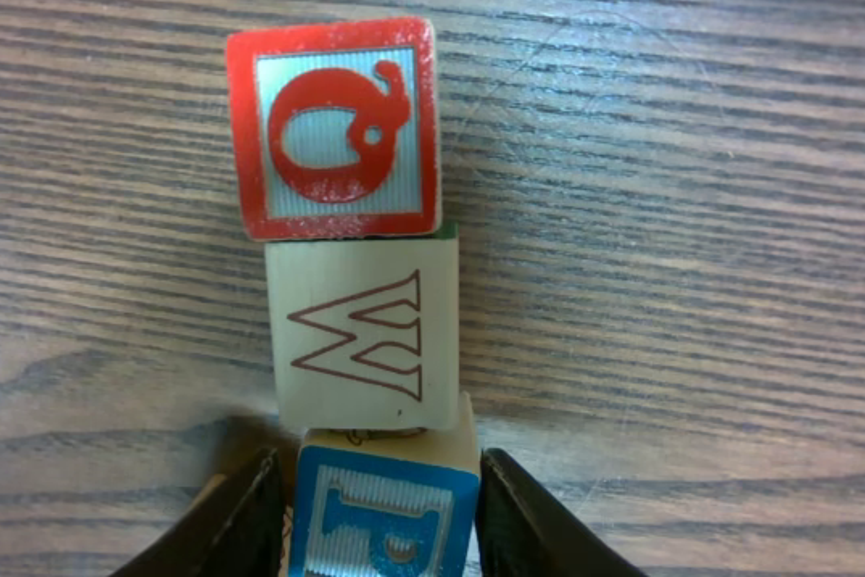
Figure out the three-component gripper-frame offset to the whitish block at pixel x=361, y=292.
left 0.2 centimetres; up 3.7 centimetres; back 0.1 centimetres
How far off is the red block at pixel x=329, y=83 from whoever took this picture?
7.3 centimetres
Left/right offset of the red block at pixel x=329, y=83 with respect to the end effector?
left 0.6 centimetres
